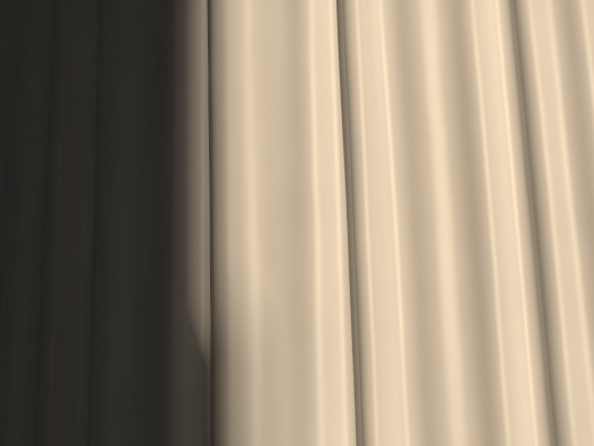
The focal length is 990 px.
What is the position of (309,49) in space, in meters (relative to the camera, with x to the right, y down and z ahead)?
(0.05, -0.69, 4.22)

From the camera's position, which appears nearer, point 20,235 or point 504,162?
point 504,162

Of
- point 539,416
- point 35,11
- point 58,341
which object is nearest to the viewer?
point 539,416

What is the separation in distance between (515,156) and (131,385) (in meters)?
1.71

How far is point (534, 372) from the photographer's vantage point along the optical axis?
11.6 feet

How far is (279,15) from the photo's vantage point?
14.3 feet

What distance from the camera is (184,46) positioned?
4.45 metres

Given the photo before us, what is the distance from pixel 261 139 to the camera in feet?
13.7

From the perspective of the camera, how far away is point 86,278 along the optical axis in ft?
14.0

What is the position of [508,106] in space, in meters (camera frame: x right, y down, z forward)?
(0.78, -0.42, 3.93)

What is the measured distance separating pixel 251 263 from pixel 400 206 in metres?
0.61

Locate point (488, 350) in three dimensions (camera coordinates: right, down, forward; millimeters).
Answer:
(669, 448, 3524)

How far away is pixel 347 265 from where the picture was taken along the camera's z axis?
388cm

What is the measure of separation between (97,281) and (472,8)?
1.81 m

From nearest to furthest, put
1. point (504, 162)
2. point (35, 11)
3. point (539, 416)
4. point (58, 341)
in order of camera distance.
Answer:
point (539, 416), point (504, 162), point (58, 341), point (35, 11)

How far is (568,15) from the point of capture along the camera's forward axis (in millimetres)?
3920

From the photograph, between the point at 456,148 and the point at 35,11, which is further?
the point at 35,11

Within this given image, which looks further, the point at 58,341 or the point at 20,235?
the point at 20,235

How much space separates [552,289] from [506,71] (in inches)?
36.2

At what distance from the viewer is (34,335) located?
165 inches

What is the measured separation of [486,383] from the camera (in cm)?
349

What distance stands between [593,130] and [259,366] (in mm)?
1460

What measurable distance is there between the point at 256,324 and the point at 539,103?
1303 millimetres
